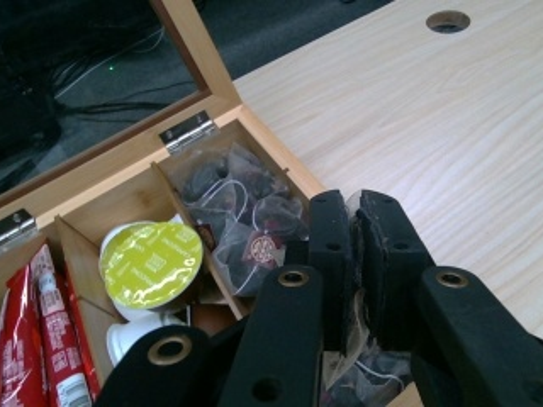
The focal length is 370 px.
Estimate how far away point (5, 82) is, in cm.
165.9
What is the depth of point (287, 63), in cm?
43.1
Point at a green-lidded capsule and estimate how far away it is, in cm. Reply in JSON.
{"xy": [150, 263], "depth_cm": 19.8}
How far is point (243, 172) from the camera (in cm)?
25.4
